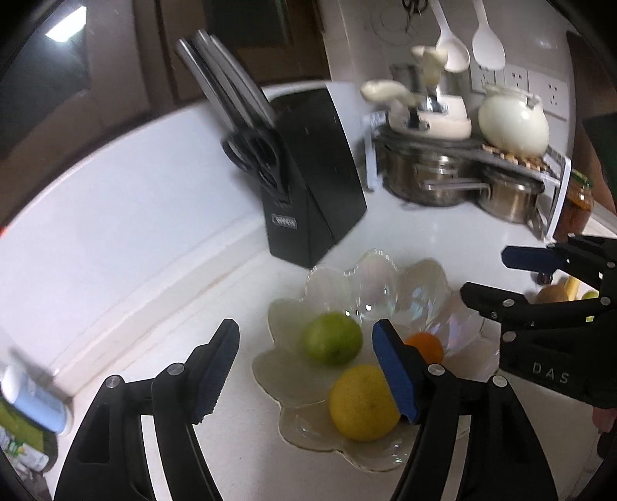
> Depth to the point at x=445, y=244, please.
The camera is 32.2 centimetres from the point at x=445, y=244.
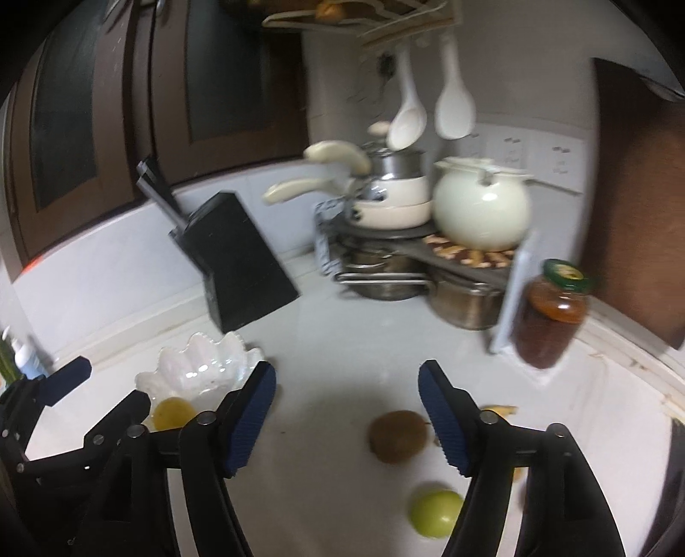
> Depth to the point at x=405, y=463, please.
The camera is 23.2 centimetres from the point at x=405, y=463.
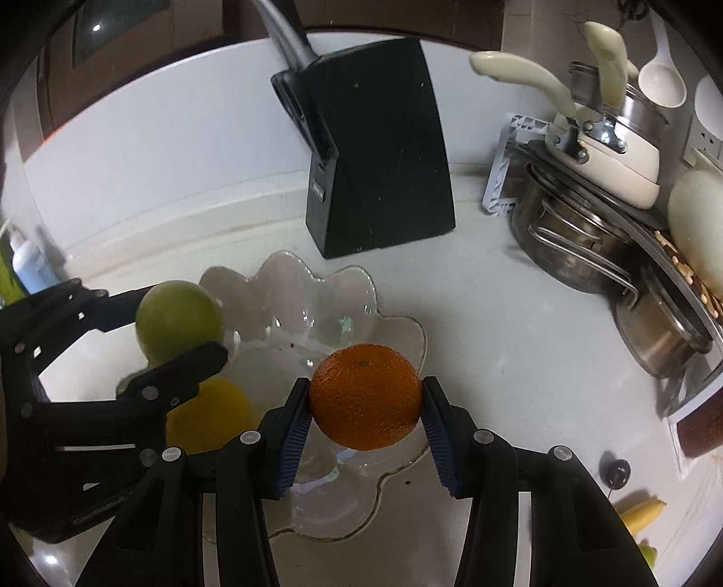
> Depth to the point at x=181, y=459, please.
The camera is 6.0 centimetres from the point at x=181, y=459.
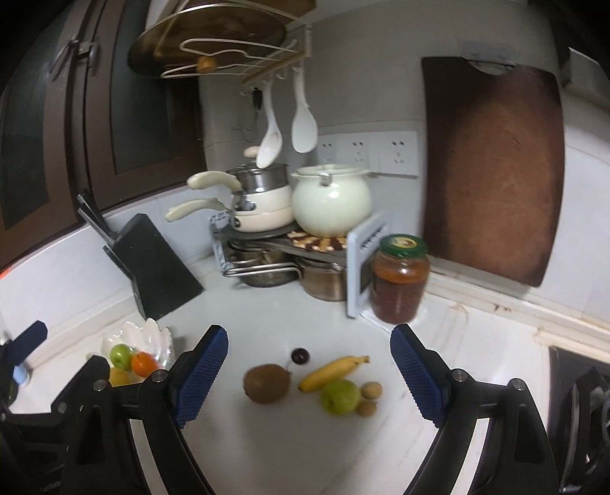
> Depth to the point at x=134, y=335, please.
The camera is 33.8 centimetres from the point at x=134, y=335.
